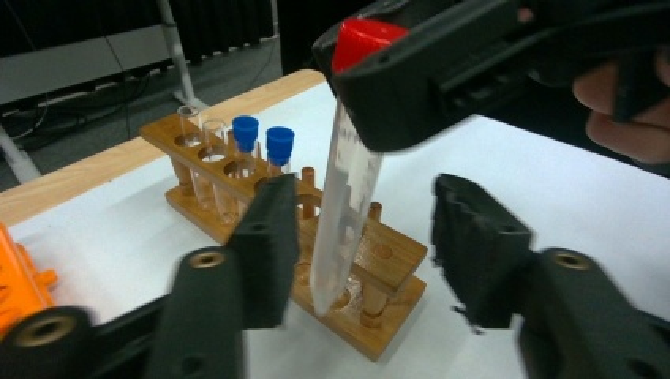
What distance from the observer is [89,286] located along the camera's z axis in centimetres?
26.2

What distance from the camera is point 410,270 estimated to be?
178 millimetres

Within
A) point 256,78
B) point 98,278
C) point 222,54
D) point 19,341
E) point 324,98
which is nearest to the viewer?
point 19,341

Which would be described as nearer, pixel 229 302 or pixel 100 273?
pixel 229 302

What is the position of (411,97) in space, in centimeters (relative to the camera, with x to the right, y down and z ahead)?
(1.6, -2.0, 7.4)

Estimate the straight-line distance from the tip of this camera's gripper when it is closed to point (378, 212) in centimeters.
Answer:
11.6

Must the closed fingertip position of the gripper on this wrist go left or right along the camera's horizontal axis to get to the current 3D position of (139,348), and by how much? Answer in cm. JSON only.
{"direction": "left", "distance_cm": 4.5}

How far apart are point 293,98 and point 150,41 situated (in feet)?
4.59

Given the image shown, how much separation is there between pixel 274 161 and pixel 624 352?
0.18 m

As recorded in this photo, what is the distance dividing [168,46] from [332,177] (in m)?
1.78

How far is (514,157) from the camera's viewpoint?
1.324ft

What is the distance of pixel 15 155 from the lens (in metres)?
1.33

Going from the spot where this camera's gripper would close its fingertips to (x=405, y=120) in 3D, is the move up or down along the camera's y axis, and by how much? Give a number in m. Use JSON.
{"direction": "up", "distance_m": 0.023}

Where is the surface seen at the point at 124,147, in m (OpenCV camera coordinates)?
(-0.273, -0.055, 0.440)

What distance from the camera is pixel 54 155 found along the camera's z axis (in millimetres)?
1448

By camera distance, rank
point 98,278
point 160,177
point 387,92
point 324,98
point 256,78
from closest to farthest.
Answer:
point 387,92, point 98,278, point 160,177, point 324,98, point 256,78

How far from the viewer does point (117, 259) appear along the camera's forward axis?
0.28 metres

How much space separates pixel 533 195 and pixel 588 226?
0.06m

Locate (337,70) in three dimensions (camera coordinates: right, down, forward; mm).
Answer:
(1, -30, 85)

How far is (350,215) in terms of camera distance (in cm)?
11.2

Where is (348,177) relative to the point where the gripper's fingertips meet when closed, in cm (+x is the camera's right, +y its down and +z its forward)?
(-0.6, -1.1, -1.1)

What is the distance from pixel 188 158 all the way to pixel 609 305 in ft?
0.81

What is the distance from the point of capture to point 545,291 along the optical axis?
0.06 m

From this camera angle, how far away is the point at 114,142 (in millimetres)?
1531

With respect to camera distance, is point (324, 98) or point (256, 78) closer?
point (324, 98)

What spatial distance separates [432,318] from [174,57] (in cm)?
174.9

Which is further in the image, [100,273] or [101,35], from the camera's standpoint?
[101,35]
